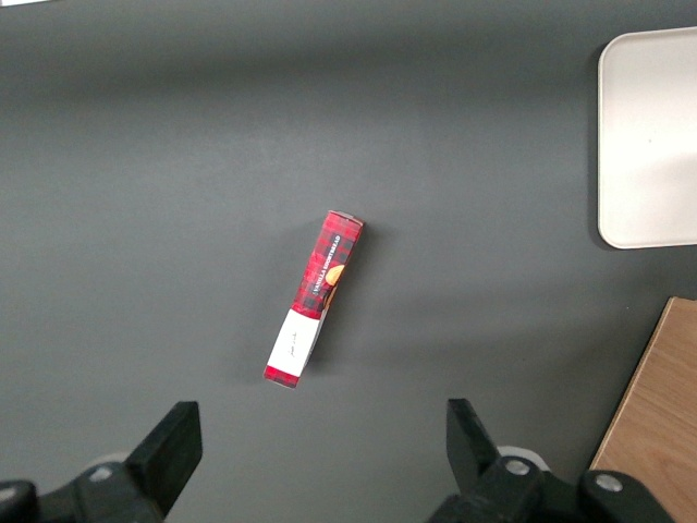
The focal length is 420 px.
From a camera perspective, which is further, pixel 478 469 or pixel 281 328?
pixel 281 328

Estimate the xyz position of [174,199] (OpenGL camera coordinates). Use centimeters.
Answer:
(-23.2, 8.8, -55.3)

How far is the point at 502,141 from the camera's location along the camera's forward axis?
20.70 inches

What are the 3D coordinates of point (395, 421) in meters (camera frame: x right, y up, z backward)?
(0.060, -0.209, -0.574)

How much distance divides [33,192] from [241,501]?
51.2cm

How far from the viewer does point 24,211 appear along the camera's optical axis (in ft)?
1.841

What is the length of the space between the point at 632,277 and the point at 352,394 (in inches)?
15.50

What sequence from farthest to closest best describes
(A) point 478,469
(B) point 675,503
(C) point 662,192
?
(C) point 662,192 > (B) point 675,503 > (A) point 478,469

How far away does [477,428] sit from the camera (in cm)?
11.9

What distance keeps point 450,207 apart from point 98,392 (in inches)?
21.46

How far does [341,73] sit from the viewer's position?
525 millimetres

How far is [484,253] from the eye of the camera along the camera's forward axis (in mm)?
540

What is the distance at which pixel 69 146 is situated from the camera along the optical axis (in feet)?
1.801

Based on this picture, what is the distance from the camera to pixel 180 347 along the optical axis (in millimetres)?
576

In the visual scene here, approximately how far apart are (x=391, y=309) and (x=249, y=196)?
236 mm

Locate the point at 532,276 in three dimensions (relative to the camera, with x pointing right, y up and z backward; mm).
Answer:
(232, -12, -541)

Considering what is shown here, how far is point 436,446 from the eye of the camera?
0.585m

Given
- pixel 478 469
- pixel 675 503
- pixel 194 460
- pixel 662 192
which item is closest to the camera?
pixel 478 469

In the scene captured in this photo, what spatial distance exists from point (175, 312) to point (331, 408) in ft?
0.813

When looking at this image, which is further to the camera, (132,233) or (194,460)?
(132,233)

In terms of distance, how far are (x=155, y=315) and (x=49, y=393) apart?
0.195m

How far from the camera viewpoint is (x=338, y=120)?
0.532 metres

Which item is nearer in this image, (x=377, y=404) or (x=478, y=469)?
(x=478, y=469)
